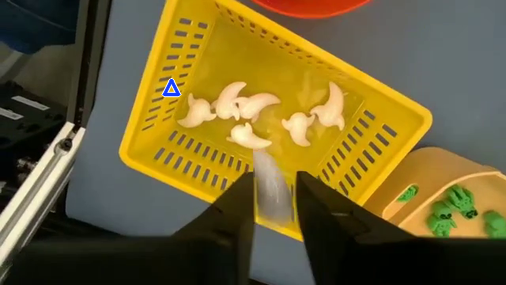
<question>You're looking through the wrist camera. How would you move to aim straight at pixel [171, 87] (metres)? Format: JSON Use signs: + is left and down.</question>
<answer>{"left_m": 0.063, "down_m": -0.030}</answer>
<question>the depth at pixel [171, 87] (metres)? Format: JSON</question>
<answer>{"answer_m": 0.167}</answer>
